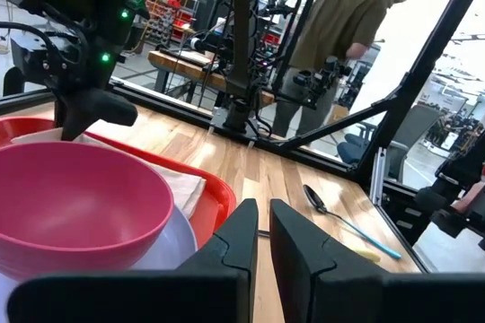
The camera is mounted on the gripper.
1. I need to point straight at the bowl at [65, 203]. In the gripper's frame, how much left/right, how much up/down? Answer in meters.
You'd move 0.185m to the left and 0.080m down.
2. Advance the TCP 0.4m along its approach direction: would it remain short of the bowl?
Nope.
